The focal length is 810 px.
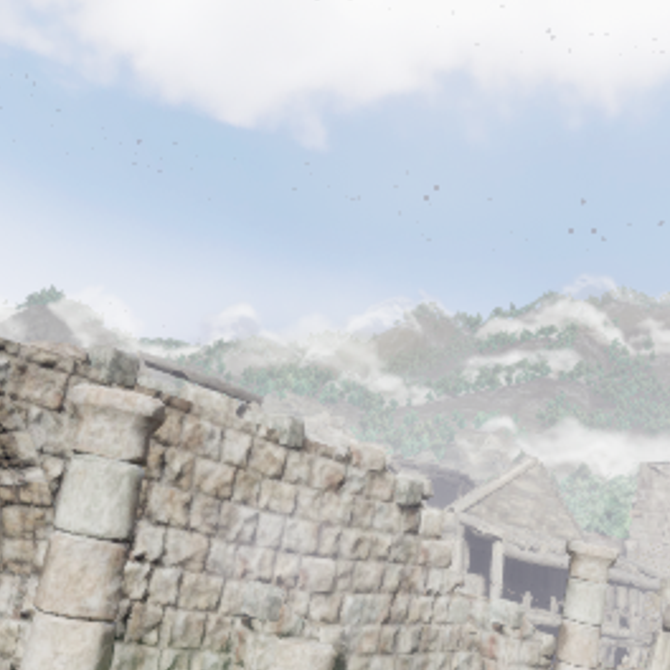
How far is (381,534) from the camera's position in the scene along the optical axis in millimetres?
10847

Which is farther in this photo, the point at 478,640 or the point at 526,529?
the point at 526,529

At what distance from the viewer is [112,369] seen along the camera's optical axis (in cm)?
814

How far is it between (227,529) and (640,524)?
42.0 metres

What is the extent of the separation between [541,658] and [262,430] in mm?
7103

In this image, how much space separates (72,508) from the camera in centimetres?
507

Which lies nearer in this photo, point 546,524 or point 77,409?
point 77,409

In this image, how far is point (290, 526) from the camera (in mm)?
9715

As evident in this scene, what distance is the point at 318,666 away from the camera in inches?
352

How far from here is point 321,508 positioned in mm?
10069

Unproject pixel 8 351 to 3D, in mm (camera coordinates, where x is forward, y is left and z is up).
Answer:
(7390, 2991, -202)

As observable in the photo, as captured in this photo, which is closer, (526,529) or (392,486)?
(392,486)

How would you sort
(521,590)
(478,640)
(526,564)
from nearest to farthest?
(478,640)
(526,564)
(521,590)

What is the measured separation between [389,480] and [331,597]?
180cm

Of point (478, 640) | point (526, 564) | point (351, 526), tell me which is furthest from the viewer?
point (526, 564)

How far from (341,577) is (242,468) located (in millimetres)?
2211

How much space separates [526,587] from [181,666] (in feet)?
85.0

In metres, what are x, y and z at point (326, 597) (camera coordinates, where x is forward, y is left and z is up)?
(10.05, 0.12, -3.41)

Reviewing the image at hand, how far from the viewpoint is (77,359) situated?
7.99 meters

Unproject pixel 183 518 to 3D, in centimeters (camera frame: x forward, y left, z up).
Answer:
(862, 165, -205)

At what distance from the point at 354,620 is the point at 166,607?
9.87 ft

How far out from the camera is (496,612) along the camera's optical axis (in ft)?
42.2

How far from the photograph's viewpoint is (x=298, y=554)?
9755 mm
